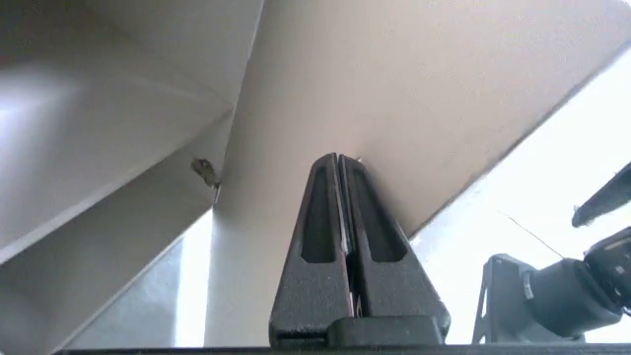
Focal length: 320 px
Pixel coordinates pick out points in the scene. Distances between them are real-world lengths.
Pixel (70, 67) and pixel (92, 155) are 16.7 cm apart.
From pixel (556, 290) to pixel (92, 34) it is 72.4 cm.
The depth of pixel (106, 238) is 55.9 cm.
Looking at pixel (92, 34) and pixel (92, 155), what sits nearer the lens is pixel (92, 155).
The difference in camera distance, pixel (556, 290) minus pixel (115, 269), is -15.6 cm.
